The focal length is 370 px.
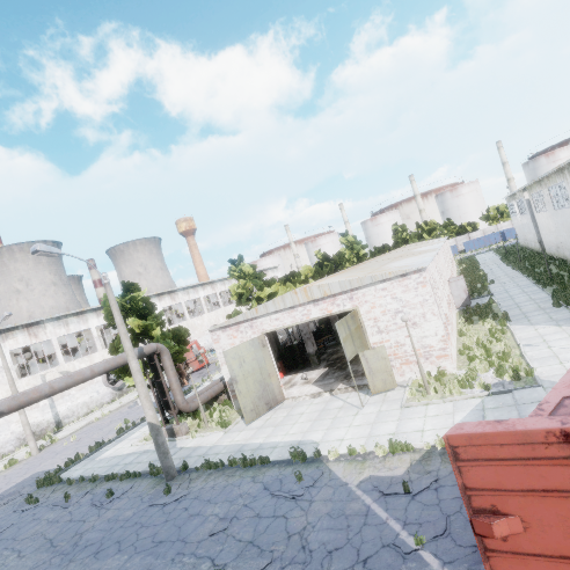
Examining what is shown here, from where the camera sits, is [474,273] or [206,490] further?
[474,273]

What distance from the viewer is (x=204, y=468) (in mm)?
15348

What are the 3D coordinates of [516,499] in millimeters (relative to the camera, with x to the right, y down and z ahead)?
(3589, 3340, 5626)

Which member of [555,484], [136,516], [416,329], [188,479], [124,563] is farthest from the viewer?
[416,329]

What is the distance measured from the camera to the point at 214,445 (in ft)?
58.1

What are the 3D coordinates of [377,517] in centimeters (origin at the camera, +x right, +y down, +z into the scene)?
(233, 584, 925)

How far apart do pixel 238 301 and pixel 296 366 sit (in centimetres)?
1095

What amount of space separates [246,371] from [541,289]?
21986mm

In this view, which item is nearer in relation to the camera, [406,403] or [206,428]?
[406,403]

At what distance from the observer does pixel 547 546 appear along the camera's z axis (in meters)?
5.51

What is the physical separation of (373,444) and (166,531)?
23.8ft

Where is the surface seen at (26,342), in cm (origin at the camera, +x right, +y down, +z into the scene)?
(-2267, 508, 3350)

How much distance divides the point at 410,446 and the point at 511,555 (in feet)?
19.3

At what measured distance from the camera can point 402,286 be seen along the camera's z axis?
17034mm

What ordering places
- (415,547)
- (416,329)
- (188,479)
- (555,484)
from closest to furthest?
(555,484) → (415,547) → (188,479) → (416,329)

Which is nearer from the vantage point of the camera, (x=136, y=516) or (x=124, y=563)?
(x=124, y=563)

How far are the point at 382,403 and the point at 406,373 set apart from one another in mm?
2432

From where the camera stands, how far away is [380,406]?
15.7 metres

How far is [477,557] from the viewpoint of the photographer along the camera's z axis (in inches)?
281

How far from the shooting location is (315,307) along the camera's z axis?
749 inches

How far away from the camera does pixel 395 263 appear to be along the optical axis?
22.0 meters

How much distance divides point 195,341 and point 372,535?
111 ft

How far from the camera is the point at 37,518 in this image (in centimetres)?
1632
